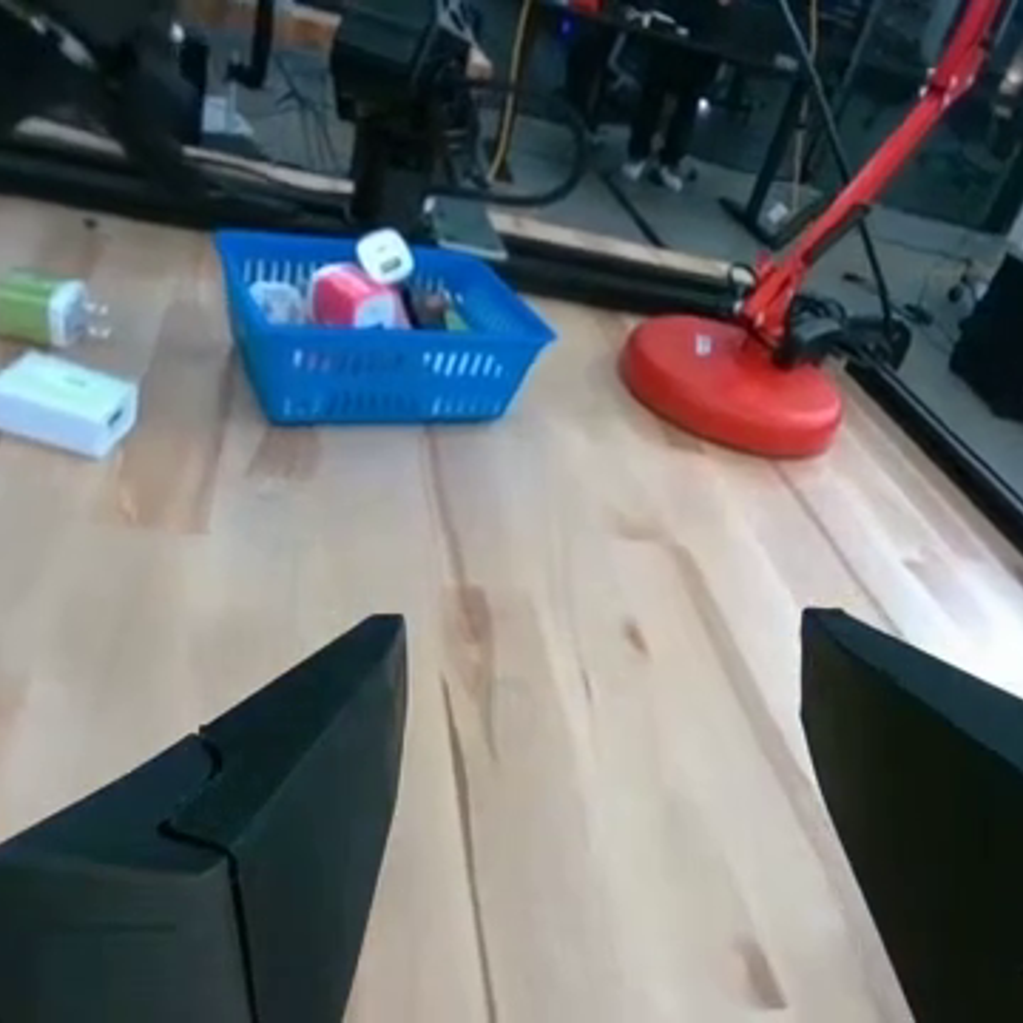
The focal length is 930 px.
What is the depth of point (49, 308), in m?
0.429
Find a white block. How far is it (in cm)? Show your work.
Position in the image: (58, 402)
Edges: (47, 443), (73, 365)
Size in pixels = √((73 − 47)² + (443 − 365)²) = 82 px
Physical size ≈ 3.6 cm
Depth = focal length × physical size / size in pixels = 930 × 3.6 / 82 = 40.8 cm
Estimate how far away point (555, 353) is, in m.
0.605
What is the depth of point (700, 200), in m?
4.649
